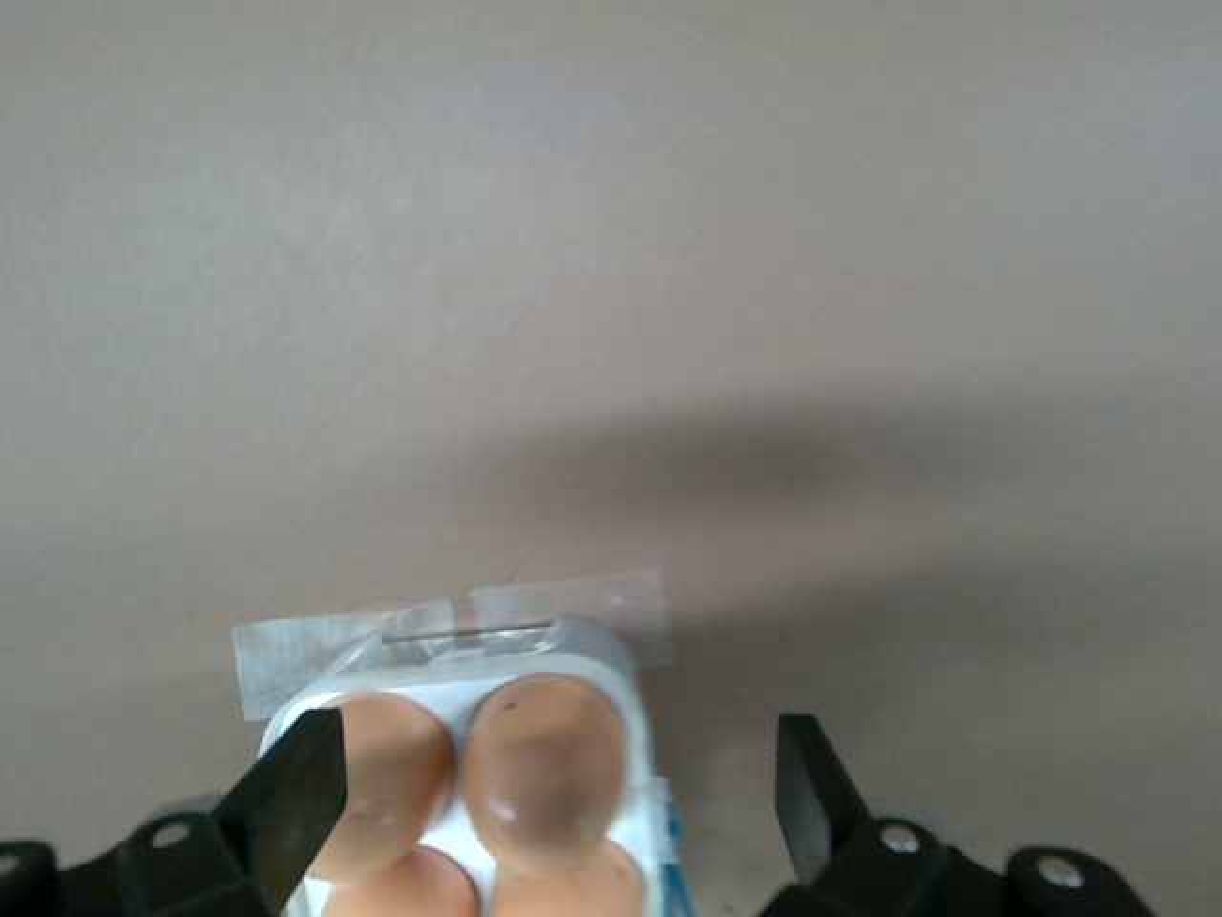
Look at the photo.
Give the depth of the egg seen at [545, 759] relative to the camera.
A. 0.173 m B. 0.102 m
A
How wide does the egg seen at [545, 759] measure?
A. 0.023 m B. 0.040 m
B
